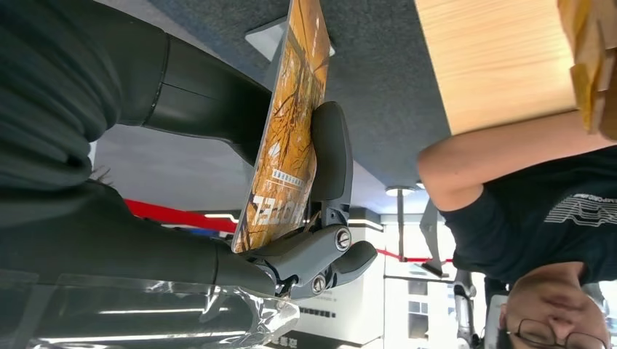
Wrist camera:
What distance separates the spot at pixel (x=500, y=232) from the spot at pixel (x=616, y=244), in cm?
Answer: approximately 30.9 cm
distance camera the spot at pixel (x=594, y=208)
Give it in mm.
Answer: approximately 696 mm
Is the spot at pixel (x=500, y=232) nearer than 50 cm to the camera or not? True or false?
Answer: false
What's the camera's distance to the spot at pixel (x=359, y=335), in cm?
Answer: approximately 501.2 cm
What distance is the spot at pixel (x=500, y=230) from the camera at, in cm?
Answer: approximately 66.4 cm
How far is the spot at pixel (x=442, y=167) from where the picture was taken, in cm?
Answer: approximately 53.4 cm
